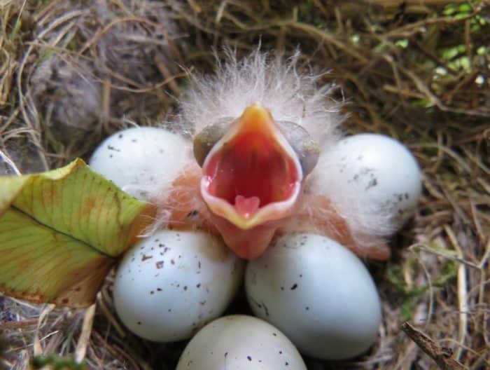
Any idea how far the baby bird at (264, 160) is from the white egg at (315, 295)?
15 millimeters
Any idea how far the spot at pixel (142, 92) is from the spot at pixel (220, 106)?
21 millimeters
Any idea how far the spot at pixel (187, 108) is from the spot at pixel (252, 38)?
23 millimeters
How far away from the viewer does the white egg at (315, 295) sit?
82 millimeters
